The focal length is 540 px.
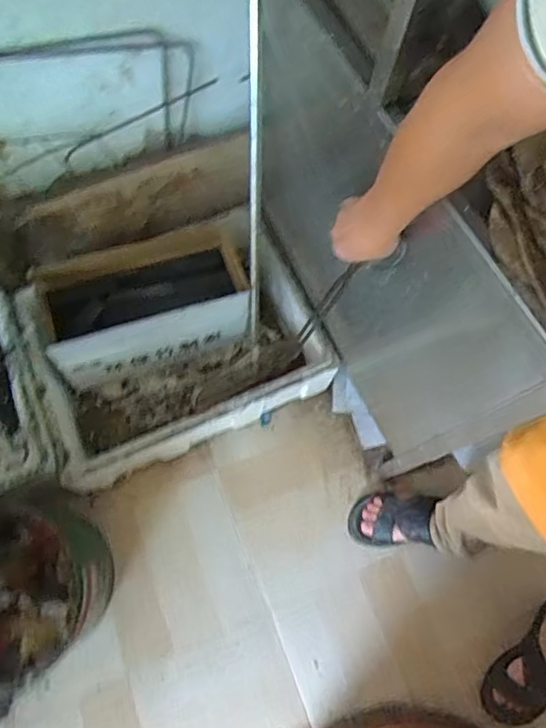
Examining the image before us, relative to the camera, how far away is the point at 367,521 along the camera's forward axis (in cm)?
122.4

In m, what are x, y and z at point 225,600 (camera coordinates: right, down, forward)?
(-0.103, 0.494, 1.193)

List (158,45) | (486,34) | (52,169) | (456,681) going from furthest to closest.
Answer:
(456,681)
(52,169)
(158,45)
(486,34)

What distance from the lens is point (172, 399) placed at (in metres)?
1.28

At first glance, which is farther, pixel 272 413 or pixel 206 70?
pixel 272 413

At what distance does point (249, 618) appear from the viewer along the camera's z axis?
1.18 metres

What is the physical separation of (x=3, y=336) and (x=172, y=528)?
565 mm

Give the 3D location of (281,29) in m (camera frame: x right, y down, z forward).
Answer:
(0.013, -0.518, 0.791)

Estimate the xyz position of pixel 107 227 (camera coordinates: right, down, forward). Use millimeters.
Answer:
(-363, -301, 1144)

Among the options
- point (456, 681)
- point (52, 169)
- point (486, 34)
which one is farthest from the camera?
point (456, 681)

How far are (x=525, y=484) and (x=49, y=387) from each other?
0.89 metres

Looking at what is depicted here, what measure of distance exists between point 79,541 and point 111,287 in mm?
557

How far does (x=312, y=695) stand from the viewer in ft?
3.77

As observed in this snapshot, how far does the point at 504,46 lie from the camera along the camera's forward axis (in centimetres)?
32.5

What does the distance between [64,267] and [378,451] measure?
2.688 ft

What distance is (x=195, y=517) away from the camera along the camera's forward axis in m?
1.26

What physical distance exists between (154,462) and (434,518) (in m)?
0.61

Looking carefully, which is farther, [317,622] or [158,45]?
[317,622]

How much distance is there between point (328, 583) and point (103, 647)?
1.589 feet

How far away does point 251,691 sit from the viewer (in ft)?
3.83

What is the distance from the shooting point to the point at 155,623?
1.19 metres

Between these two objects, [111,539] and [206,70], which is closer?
[206,70]

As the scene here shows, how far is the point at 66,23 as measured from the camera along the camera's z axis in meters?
0.83
